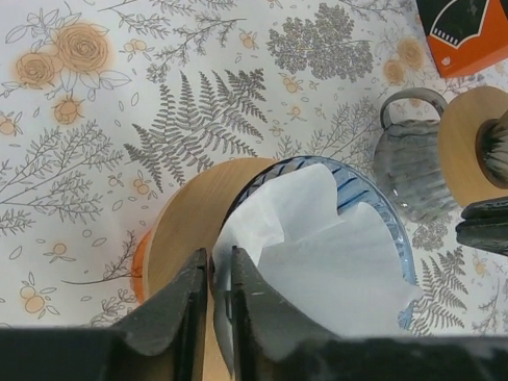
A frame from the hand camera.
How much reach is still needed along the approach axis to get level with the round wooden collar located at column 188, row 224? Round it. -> around 4 centimetres
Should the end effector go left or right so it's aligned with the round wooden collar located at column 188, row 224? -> left
